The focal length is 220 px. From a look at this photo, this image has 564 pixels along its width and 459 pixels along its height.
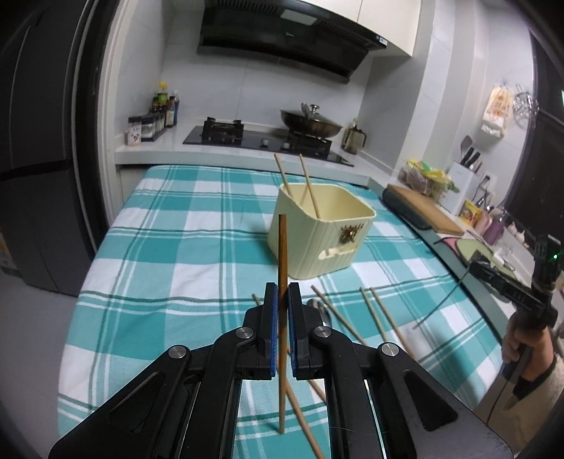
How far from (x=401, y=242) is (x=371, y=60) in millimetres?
1290

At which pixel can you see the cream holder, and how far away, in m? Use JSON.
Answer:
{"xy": [317, 243], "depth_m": 0.328}

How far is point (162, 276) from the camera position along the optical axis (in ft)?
1.006

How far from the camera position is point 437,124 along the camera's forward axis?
848 millimetres

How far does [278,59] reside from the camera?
0.924 meters

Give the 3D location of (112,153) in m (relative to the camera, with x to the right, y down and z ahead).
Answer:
(-0.569, -0.274, 0.541)

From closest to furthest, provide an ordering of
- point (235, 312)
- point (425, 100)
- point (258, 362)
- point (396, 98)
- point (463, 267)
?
point (258, 362) < point (235, 312) < point (463, 267) < point (425, 100) < point (396, 98)

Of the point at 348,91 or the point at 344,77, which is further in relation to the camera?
the point at 348,91

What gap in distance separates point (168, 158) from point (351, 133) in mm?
1087

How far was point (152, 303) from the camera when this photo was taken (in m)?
0.263

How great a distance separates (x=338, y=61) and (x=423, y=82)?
482 mm

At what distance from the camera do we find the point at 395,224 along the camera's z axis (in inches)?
26.24

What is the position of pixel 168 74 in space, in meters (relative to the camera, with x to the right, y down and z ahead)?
(-0.617, -0.877, 0.844)

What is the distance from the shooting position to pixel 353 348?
6.3 cm

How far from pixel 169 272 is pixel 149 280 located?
3.6 cm

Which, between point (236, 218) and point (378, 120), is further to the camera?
point (378, 120)

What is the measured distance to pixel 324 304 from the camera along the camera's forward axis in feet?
1.105

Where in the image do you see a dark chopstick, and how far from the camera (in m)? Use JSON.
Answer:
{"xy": [282, 254], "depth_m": 0.139}

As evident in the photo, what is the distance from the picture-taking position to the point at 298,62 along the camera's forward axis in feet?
3.169

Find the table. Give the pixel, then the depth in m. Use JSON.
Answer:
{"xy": [169, 247], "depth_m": 0.360}
